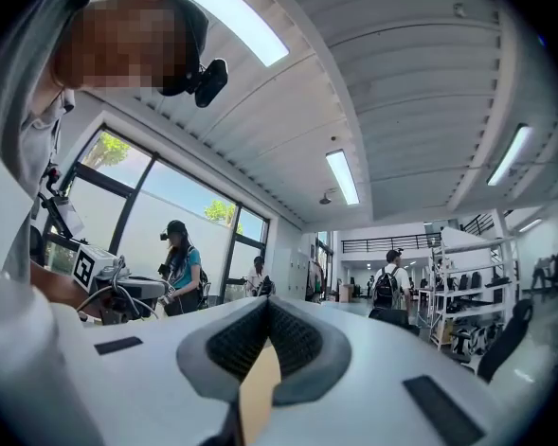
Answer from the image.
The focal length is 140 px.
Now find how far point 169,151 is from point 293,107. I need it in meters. 1.69 m
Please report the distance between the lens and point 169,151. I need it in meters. 1.55 m
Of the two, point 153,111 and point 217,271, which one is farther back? point 217,271
